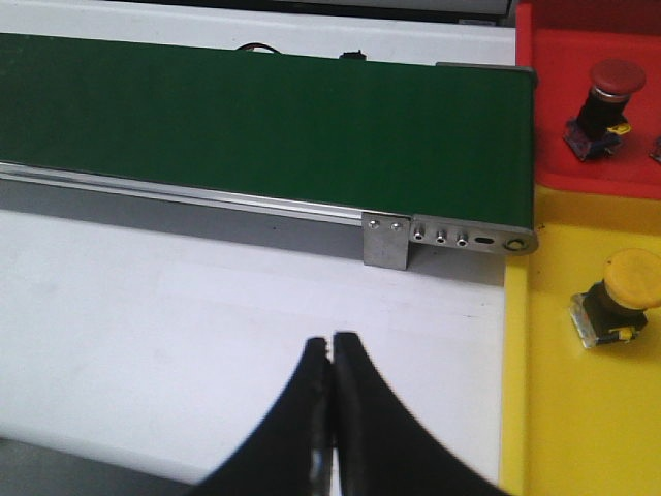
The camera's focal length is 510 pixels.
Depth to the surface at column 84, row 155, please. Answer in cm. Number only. 38.7
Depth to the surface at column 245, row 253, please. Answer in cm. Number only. 41.5
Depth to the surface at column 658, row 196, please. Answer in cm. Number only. 37.1
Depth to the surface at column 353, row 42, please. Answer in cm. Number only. 54.6
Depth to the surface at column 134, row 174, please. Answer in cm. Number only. 37.4
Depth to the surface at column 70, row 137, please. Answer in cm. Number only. 39.8
